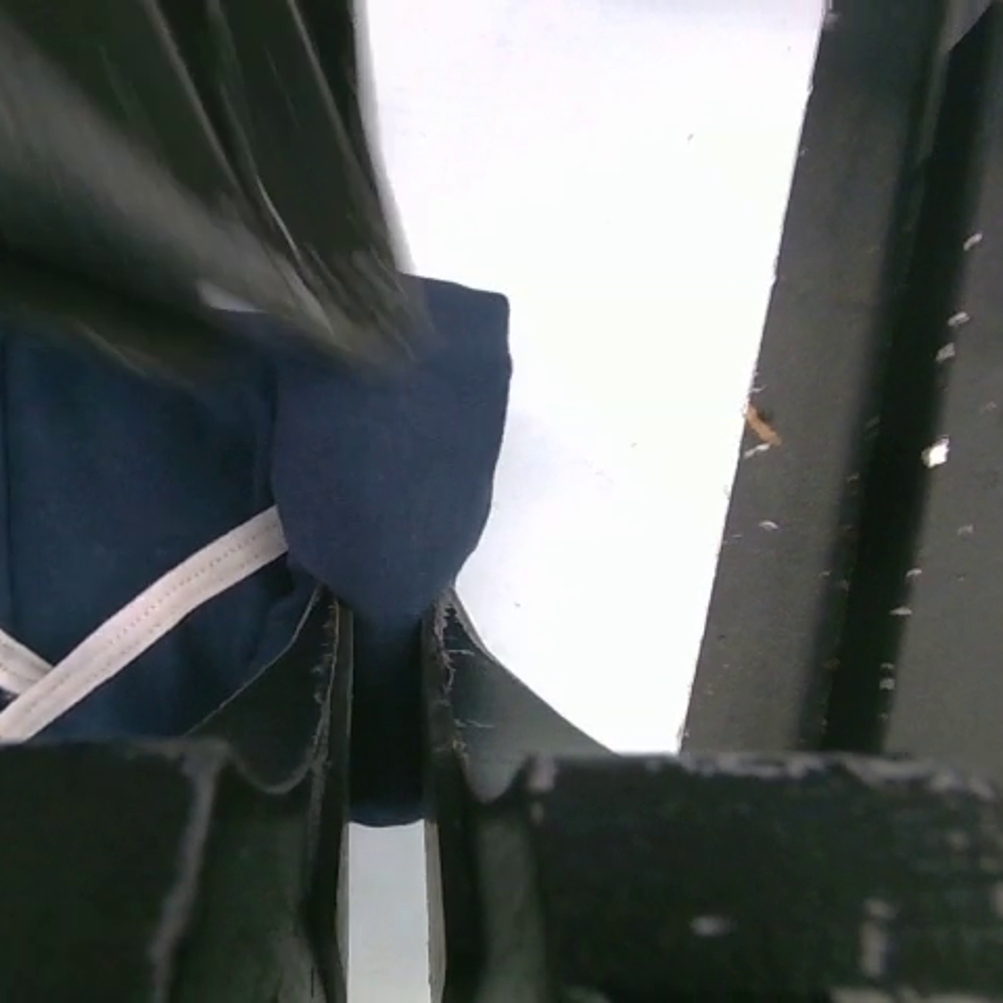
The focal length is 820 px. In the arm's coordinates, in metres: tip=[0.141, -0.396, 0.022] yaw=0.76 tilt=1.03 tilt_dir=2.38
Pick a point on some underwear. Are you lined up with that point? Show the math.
Underwear: at (82, 502)
Going straight down, the gripper lands at: (391, 604)
Gap right in the picture ≈ -0.059 m
Gap up in the picture ≈ 0.020 m
Picture right, in the arm's axes = (cos(yaw), sin(yaw)) = (cos(0.76), sin(0.76)) = (0.725, 0.689)
Picture up, in the arm's axes = (-sin(yaw), cos(yaw)) = (-0.689, 0.725)
Move = gap right * picture right + gap up * picture up = -0.059 * (0.725, 0.689) + 0.020 * (-0.689, 0.725) = (-0.057, -0.026) m
Target = tip + move = (0.141, -0.396) + (-0.057, -0.026) = (0.084, -0.422) m
Distance to move = sqrt((-0.057)^2 + (-0.026)^2) = 0.063 m
Lined up (within 0.02 m)? 0.063 >= 0.02, so no
